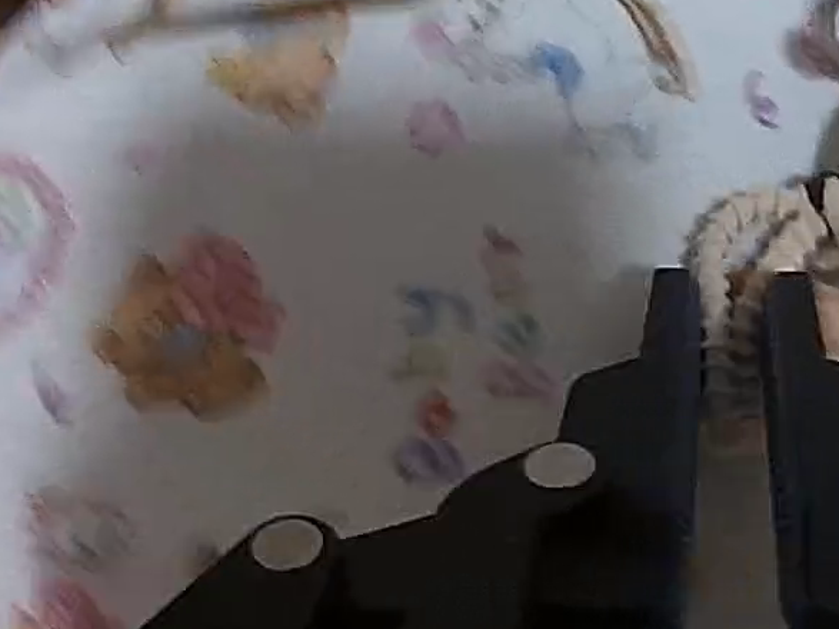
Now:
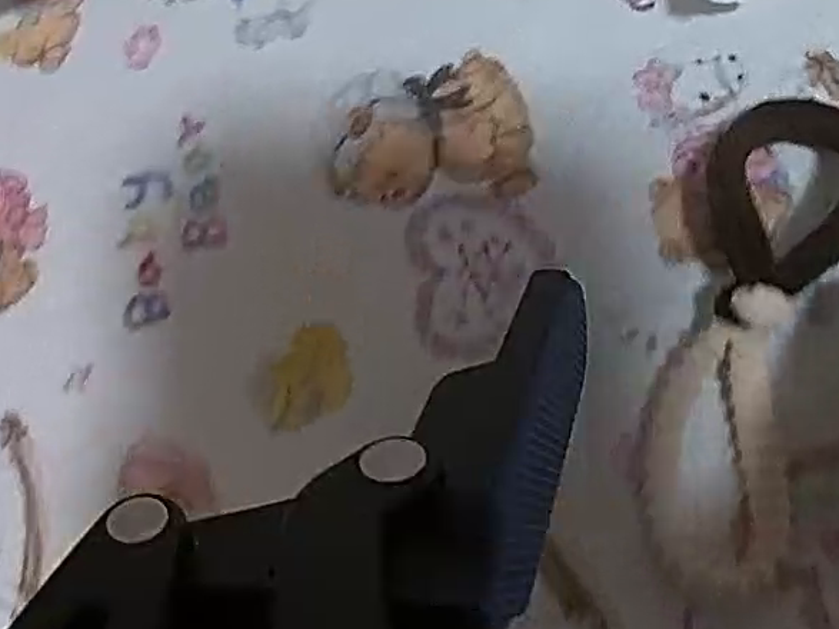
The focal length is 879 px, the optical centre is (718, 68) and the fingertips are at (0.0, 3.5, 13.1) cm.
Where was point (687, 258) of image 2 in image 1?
out of view
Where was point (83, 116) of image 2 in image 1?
[342, 194]
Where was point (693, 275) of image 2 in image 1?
out of view
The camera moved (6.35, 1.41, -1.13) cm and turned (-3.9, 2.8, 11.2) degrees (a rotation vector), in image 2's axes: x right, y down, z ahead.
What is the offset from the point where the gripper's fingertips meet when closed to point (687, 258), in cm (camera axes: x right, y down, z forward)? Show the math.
Match in image 1: out of view, so can't triangulate
Estimated depth ≈ 13.9 cm
Right of the camera = (x - centre x) · depth / focal length = (687 - 718) · 13.9 / 879 = -0.5 cm
Down from the camera = (y - centre y) · depth / focal length = (258 - 68) · 13.9 / 879 = 3.0 cm
Offset = (right, down, depth) - fingertips = (-0.5, 3.0, 13.9) - (0.0, 3.5, 13.1) = (-0.5, -0.5, 0.8) cm
Is that point where the fingertips would close? maybe
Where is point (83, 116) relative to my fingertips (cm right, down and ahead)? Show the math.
Match in image 1: (342, 194)
Lens distortion: too large to triangulate
Estimated depth ≈ 14.1 cm
Right of the camera ≈ -12.6 cm
Down from the camera ≈ 1.0 cm
Offset = (right, down, depth) - fingertips = (-12.6, 1.0, 14.1) - (0.0, 3.5, 13.1) = (-12.6, -2.5, 1.0) cm
Is that point where the fingertips would close? no
